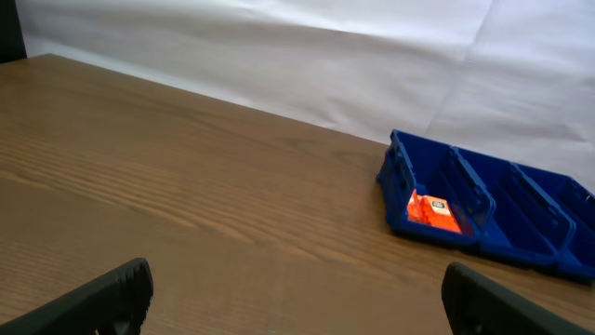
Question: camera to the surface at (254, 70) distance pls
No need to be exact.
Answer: The surface at (254, 70) sits about 56 cm away.

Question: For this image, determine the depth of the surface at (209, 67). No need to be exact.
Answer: 57 cm from the camera.

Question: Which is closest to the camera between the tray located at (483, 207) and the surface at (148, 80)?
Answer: The tray located at (483, 207), it seems.

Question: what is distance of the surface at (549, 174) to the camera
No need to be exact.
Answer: I'd estimate 46 cm.

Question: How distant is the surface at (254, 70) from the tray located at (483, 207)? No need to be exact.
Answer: It's about 43 cm.

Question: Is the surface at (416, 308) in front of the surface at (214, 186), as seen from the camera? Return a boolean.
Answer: True

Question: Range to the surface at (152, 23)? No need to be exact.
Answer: Somewhere near 55 cm.

